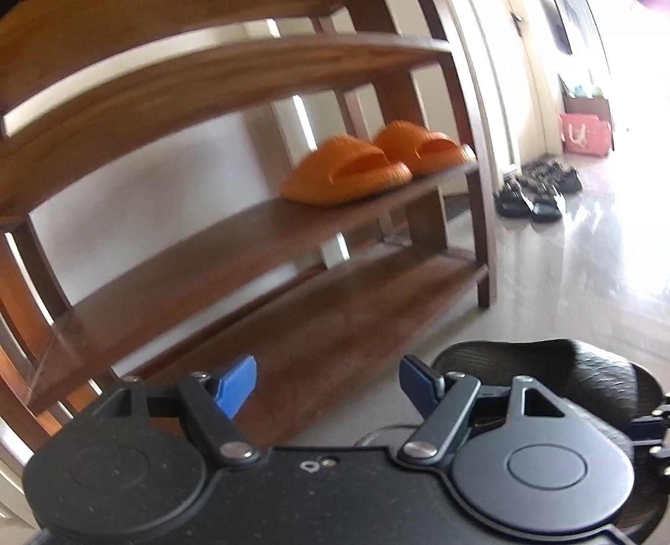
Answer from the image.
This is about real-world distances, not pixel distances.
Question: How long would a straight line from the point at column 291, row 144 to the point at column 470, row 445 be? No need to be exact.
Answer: ~67 cm

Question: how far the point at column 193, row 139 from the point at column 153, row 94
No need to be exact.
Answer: ~35 cm

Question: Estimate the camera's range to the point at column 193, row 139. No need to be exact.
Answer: ~51 cm

